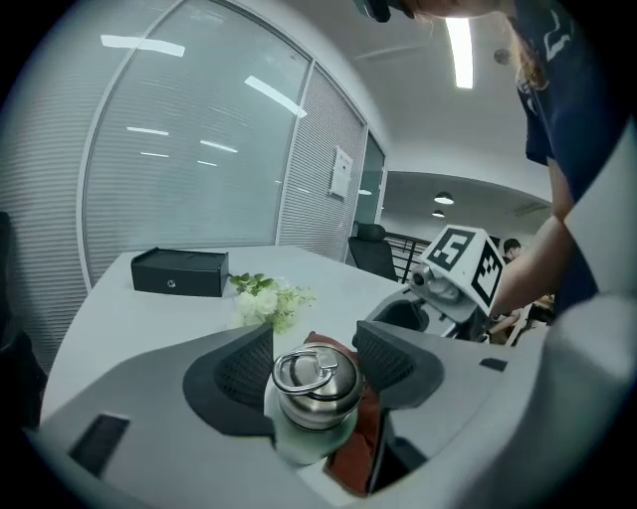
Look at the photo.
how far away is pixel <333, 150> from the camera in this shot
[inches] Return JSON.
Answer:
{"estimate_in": 48.5}
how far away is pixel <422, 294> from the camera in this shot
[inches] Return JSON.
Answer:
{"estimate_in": 6.4}
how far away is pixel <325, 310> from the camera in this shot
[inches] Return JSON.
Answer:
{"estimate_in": 14.4}
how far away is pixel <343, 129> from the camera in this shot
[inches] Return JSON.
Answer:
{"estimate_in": 49.7}
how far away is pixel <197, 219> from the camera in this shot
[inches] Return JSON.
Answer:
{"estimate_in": 24.7}
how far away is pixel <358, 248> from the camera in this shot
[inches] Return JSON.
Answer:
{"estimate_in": 41.6}
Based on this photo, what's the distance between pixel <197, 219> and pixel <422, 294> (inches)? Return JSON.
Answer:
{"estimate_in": 35.1}
